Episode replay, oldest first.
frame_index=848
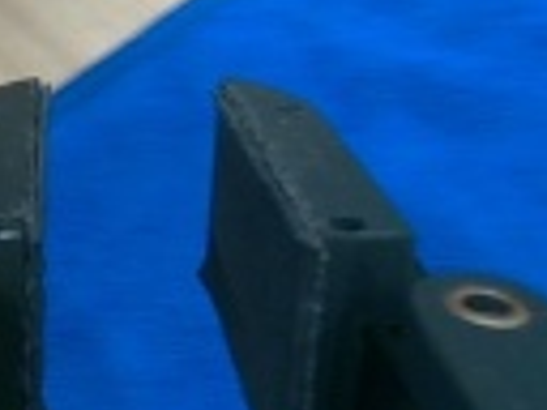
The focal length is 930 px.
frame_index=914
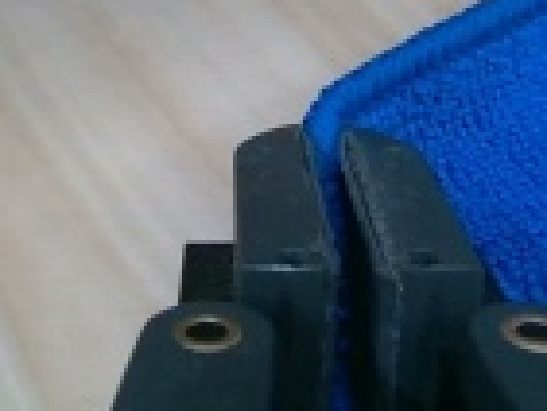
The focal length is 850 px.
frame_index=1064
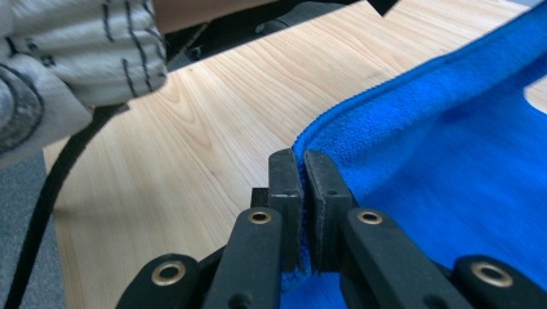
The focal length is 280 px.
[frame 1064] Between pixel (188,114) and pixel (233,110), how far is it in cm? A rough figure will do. The segment joining pixel (233,110) and pixel (188,114) has a length of 4 cm.
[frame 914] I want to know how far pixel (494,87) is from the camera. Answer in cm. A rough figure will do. The depth of pixel (494,87) is 13 cm.
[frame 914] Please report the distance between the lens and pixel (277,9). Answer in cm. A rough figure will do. From the look of it, pixel (277,9) is 15 cm from the camera.
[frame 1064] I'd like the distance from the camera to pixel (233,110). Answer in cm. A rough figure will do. The distance from the camera to pixel (233,110) is 27 cm.
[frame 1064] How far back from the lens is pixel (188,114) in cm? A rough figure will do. From the lens, pixel (188,114) is about 27 cm away.
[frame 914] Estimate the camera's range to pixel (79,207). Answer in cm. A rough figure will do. The depth of pixel (79,207) is 14 cm.
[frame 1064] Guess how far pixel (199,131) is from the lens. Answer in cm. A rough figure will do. Seen from the camera, pixel (199,131) lies at a depth of 25 cm.
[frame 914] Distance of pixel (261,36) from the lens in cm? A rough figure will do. From the lens, pixel (261,36) is about 15 cm away.
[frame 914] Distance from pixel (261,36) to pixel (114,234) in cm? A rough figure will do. The distance from pixel (114,234) to pixel (261,36) is 4 cm.
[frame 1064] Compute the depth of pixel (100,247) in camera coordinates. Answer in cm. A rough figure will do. Pixel (100,247) has a depth from the camera of 19 cm.
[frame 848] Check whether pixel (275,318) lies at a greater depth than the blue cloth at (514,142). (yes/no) No
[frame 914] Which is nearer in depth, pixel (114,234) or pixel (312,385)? Of pixel (114,234) and pixel (312,385), nearest the camera position is pixel (312,385).
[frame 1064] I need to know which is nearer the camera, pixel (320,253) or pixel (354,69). From the camera's viewpoint, the closer of pixel (320,253) and pixel (354,69) is pixel (320,253).
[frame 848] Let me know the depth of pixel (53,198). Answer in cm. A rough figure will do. In camera coordinates, pixel (53,198) has a depth of 18 cm.
